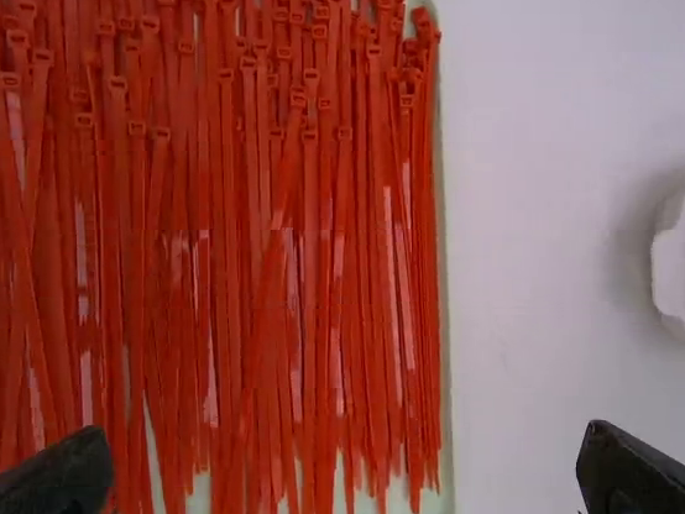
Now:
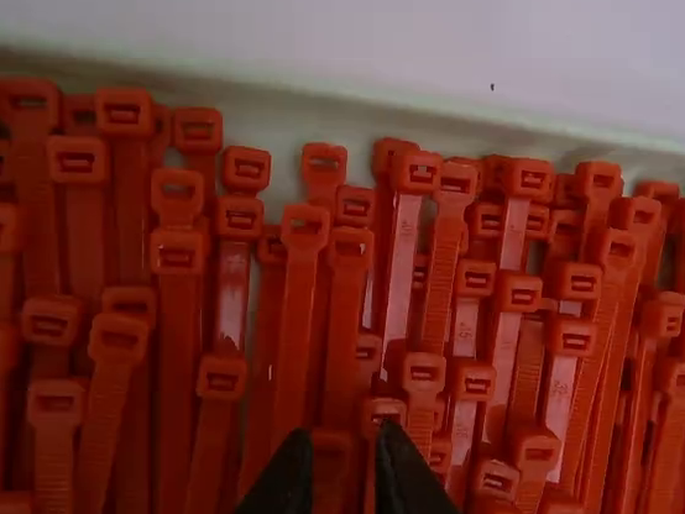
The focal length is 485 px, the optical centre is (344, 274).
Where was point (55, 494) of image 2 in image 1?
[133, 81]
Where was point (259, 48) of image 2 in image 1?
out of view
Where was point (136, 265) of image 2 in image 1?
[152, 6]
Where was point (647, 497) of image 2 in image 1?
[370, 106]
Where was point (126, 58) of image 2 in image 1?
out of view
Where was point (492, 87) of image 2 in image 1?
out of view
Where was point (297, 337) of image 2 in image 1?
[212, 32]
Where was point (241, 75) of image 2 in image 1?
out of view
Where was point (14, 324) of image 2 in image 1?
[114, 23]
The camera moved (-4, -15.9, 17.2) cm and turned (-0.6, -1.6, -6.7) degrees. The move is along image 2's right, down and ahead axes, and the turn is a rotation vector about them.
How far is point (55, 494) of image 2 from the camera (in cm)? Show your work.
In image 1: (133, 81)
Lens distortion: small
Corrected for the turn = (133, 81) rotated by (0.6, 1.6, 6.7) degrees = (172, 55)
Disparity in y = 55 - 494 = -439 px
Pixels from centre = 55 - 274 = -219 px
Depth = (focal length * move down - pixels from centre * move ahead) / disparity = (485 * (-15.9) - (-219) * 17.2) / (-439) = (-7711.5 - (-3766.8)) / (-439) = -3944.7 / (-439) = 9.0 cm
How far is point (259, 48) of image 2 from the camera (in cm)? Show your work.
In image 1: out of view, so can't triangulate
Estimated depth ~ 10.2 cm
